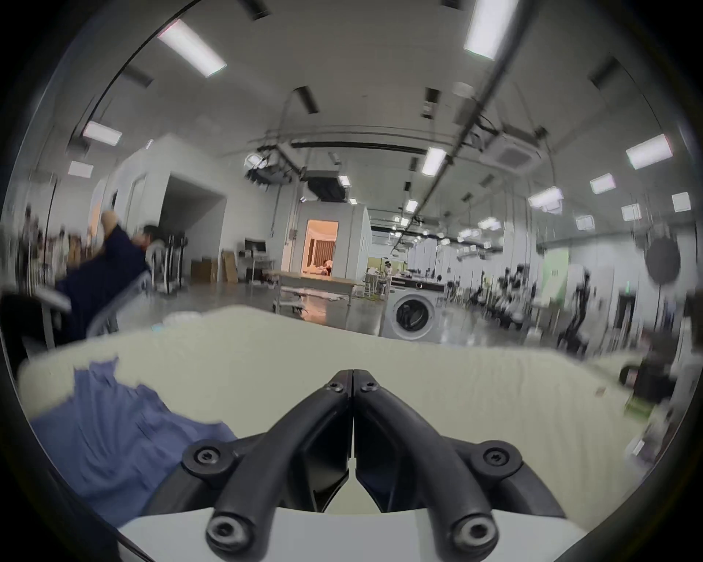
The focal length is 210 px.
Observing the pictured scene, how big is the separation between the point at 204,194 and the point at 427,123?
6361mm

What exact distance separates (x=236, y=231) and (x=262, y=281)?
166.4 cm

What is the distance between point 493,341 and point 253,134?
354.42 inches

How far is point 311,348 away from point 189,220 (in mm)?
6312

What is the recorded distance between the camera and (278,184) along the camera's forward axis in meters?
6.254

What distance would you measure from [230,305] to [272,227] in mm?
4168

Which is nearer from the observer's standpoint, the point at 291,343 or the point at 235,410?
the point at 235,410

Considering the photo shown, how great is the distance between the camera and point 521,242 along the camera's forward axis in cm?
544.8

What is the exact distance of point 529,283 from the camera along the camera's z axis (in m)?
5.389

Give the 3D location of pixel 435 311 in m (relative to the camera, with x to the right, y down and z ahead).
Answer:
(0.859, 0.306, 2.016)

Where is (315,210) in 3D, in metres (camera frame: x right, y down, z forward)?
(-1.295, -2.535, 7.059)

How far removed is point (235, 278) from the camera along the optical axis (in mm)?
5111

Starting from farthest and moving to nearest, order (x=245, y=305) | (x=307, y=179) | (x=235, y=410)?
1. (x=307, y=179)
2. (x=245, y=305)
3. (x=235, y=410)

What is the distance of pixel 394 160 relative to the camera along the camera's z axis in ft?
23.000

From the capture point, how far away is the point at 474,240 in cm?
779.4

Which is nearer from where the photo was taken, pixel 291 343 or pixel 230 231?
pixel 291 343

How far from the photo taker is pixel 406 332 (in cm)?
208.4

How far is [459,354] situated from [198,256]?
19.962ft

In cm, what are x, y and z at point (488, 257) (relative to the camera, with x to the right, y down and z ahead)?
(563.4, -98.4, 738.0)

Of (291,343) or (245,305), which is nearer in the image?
(291,343)

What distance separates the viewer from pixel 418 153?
3.999 metres

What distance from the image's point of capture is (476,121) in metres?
2.340

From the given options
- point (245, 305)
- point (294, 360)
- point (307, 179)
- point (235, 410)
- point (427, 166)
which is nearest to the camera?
point (235, 410)
